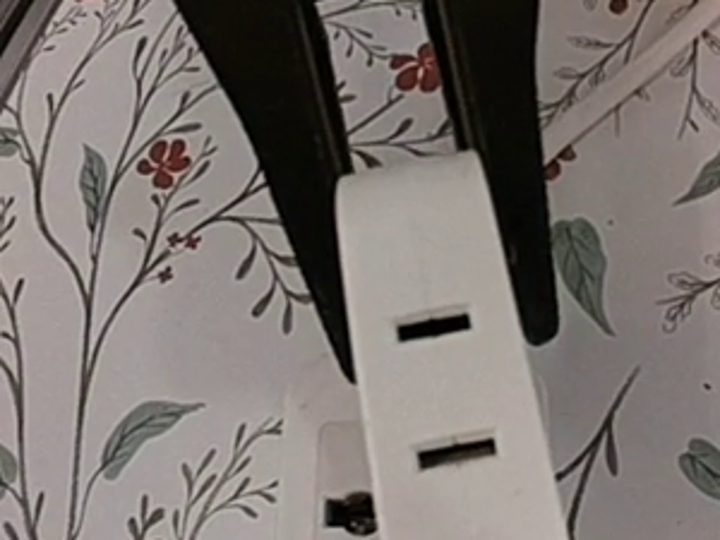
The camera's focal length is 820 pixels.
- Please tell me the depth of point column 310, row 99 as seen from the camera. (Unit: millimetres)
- approx. 95 millimetres
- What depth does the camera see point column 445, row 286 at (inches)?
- approx. 3.2 inches
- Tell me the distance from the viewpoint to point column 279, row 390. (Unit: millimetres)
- approx. 186 millimetres
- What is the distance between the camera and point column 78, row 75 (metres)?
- approx. 0.246 metres
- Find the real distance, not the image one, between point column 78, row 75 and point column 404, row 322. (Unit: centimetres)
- approx. 20.2 centimetres
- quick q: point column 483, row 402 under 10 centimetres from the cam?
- yep
